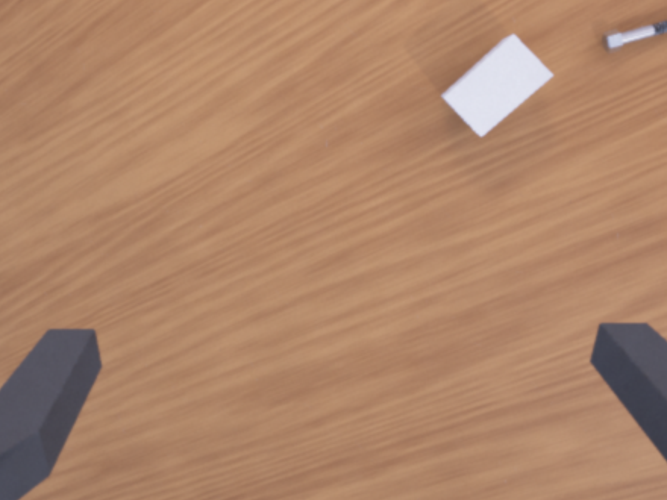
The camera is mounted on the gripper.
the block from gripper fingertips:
0.27m
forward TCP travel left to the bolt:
0.26m
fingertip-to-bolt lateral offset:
right by 0.22m
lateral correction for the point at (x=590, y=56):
right
